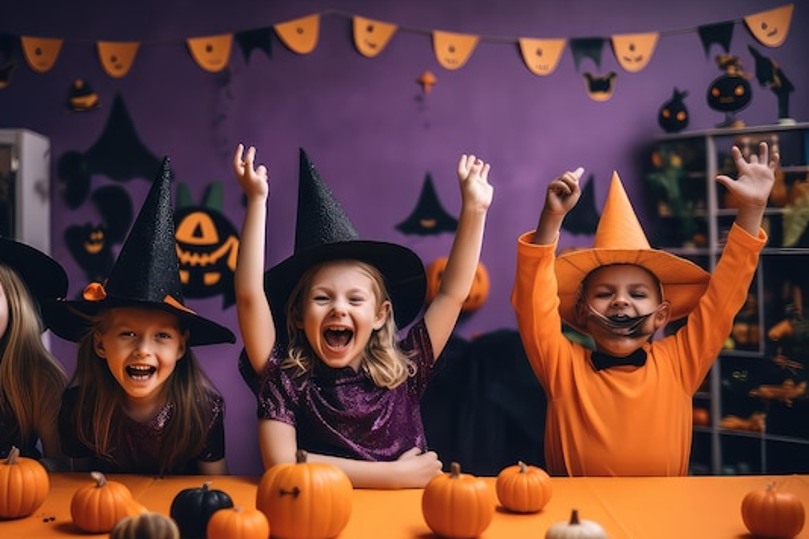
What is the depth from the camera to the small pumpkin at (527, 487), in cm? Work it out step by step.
Edge pixels: (495, 487), (552, 487)
True size across the view ≈ 13.8 cm
Apparent size = 552 − 495 = 57 px
Focal length ≈ 880 px
Distance from the camera = focal length × true size ÷ apparent size = 880 × 13.8 ÷ 57 = 213.1 cm
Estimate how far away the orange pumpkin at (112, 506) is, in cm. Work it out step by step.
Edge pixels: (77, 528), (126, 486)
True size across the view ≈ 14.7 cm
Apparent size = √((126 − 77)² + (528 − 486)²) = 65 px
Distance from the camera = focal length × true size ÷ apparent size = 880 × 14.7 ÷ 65 = 199.0 cm
